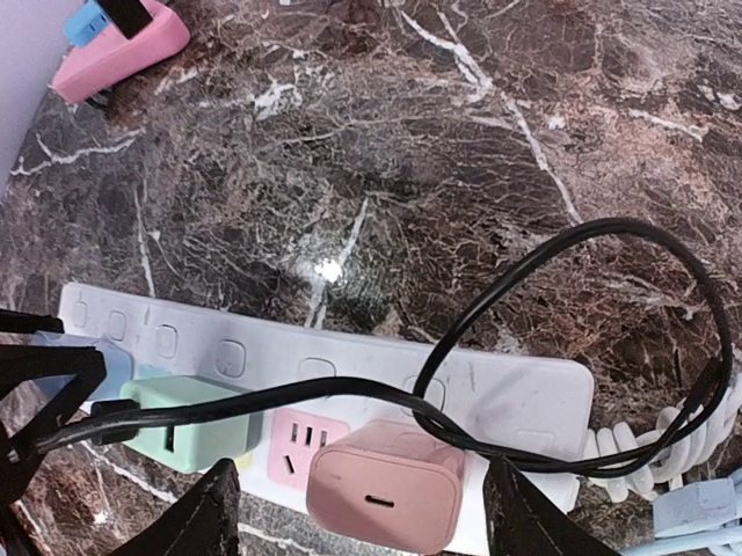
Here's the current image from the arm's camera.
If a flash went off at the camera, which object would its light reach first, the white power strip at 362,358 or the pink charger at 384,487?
the pink charger
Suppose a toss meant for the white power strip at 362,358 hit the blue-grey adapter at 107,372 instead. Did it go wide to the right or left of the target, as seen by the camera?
left
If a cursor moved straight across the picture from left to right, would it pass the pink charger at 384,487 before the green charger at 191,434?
no
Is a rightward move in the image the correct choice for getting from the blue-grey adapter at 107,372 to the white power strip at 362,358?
yes
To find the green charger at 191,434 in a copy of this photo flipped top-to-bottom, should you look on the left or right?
left
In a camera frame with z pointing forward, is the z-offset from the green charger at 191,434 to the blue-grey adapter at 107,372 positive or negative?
positive
